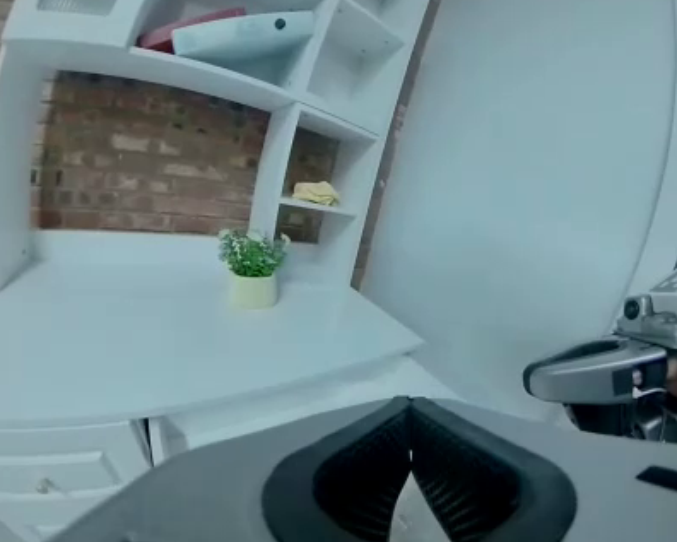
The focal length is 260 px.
- how far apart point [368, 135] and point [568, 484]
[A] 84.6cm
[B] 43.6cm
- A
- camera to point [260, 125] distance pls
[A] 13.5cm
[B] 86.3cm
[C] 25.1cm
[D] 46.5cm
- B
- What is the depth value of point [568, 484]?
[A] 3.1cm
[B] 1.7cm
[C] 0.9cm
- A
